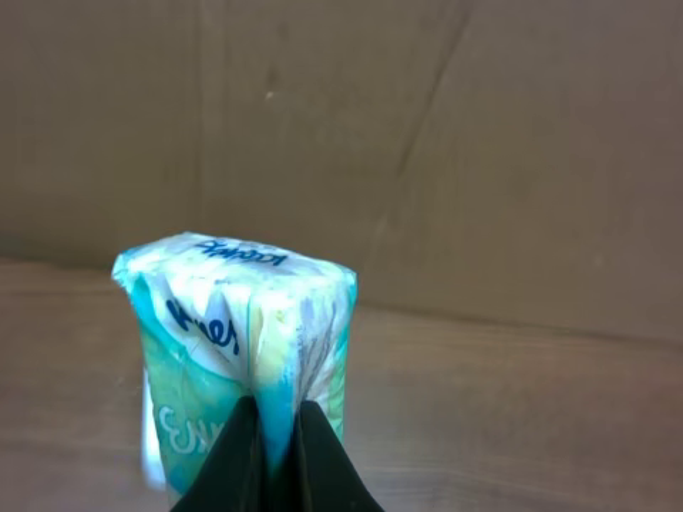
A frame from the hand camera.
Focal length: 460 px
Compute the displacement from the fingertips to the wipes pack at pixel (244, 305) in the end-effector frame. 9 mm to the left, 25 mm up and 5 mm forward to reach the wipes pack at pixel (244, 305).
